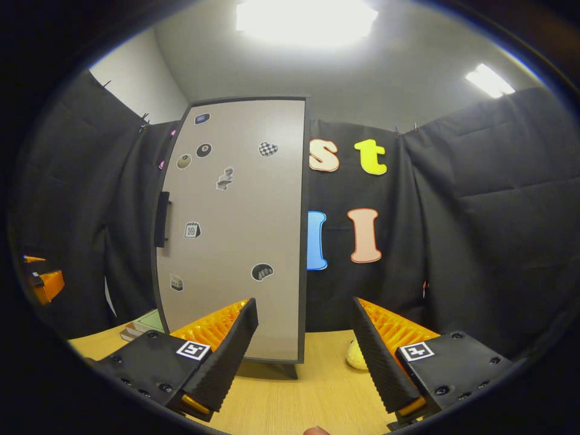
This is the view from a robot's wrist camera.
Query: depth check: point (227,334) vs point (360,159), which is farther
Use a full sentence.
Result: Between point (227,334) and point (360,159), the more distant from the lens is point (360,159).
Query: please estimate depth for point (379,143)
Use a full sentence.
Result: Point (379,143) has a depth from the camera of 39.1 inches.
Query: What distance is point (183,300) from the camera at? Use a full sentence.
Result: The z-distance from the camera to point (183,300) is 14.9 inches.
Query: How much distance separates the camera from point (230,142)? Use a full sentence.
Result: In camera coordinates, point (230,142) has a depth of 17.1 inches.
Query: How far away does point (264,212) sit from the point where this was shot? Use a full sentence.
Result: Seen from the camera, point (264,212) lies at a depth of 15.9 inches.
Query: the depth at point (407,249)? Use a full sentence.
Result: The camera sees point (407,249) at a depth of 31.5 inches.
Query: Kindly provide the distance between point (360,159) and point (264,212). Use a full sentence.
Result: The 3D distance between point (360,159) and point (264,212) comes to 32.2 inches.
